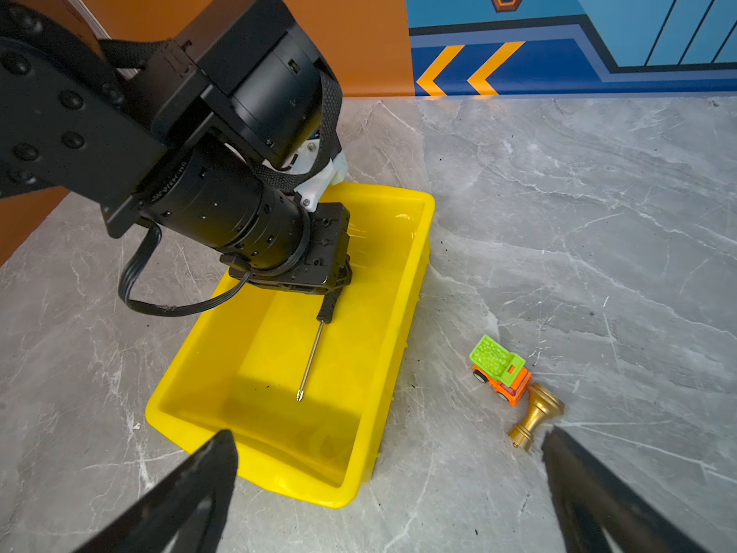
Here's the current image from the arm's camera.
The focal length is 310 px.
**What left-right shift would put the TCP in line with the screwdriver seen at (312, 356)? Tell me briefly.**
Should be 8.0 cm to the left.

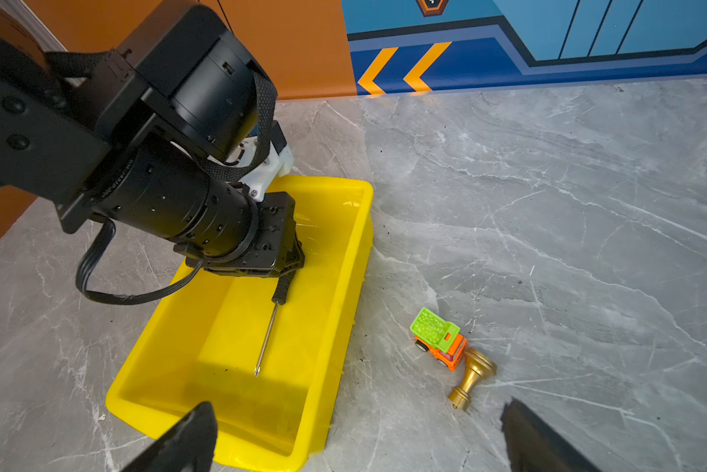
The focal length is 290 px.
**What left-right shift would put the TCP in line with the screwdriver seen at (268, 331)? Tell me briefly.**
Should be 10.1 cm to the left.

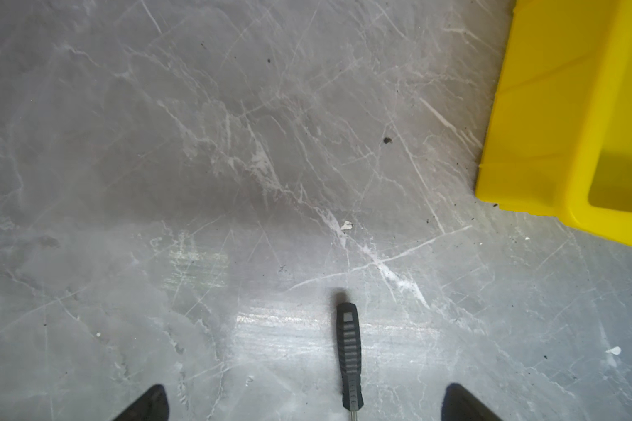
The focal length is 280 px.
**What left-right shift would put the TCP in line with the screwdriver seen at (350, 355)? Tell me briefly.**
Should be 2.7 cm to the right.

